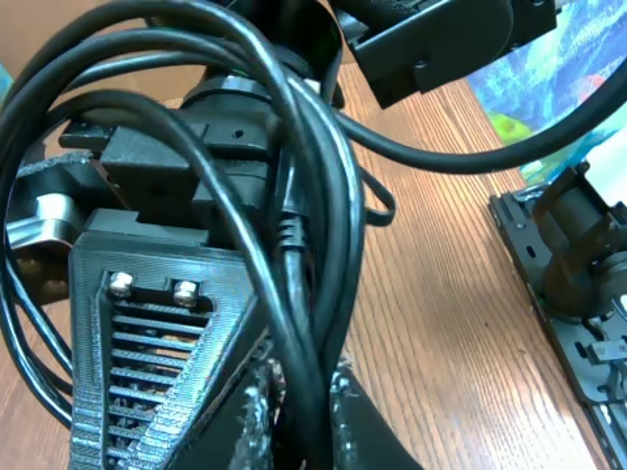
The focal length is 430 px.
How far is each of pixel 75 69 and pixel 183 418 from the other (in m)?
0.10

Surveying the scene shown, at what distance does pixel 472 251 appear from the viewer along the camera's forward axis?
0.49m

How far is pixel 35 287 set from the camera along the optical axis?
0.16 metres

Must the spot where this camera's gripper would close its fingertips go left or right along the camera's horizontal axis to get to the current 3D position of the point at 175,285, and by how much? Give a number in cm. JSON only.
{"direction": "left", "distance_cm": 3.7}

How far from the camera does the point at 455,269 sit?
0.48 meters

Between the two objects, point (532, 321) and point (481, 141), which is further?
point (481, 141)

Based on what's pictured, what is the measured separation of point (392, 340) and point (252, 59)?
385 millimetres

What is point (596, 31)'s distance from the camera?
0.81 metres

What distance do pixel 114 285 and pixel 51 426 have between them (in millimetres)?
433

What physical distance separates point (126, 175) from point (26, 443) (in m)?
0.47

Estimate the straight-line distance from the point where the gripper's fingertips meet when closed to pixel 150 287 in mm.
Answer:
52

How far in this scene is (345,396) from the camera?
76 mm

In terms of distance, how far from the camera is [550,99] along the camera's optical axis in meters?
0.92

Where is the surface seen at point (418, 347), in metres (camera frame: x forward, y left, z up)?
(0.430, -0.106, -0.114)

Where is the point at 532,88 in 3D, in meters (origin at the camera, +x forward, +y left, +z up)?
(0.893, -0.461, 0.310)

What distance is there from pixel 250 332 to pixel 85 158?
8.4 cm

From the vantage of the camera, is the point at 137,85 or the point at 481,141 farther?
the point at 137,85

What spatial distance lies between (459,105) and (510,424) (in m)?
0.47

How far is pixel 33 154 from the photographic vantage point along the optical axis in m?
0.15

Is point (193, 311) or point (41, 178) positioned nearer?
point (193, 311)

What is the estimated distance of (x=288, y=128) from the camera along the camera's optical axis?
0.315 ft

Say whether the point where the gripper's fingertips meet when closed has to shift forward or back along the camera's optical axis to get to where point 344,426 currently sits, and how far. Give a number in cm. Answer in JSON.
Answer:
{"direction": "back", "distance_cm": 2.9}

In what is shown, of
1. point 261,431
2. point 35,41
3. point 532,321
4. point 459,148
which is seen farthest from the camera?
point 35,41

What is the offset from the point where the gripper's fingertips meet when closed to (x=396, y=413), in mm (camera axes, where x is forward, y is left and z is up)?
(300, -79, -132)

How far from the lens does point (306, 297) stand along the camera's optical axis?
0.301 feet

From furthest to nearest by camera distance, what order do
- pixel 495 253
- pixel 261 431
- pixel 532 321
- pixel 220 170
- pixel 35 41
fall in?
pixel 35 41 → pixel 495 253 → pixel 532 321 → pixel 220 170 → pixel 261 431

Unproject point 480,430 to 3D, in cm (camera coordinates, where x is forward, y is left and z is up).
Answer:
(37.5, -14.7, -17.3)
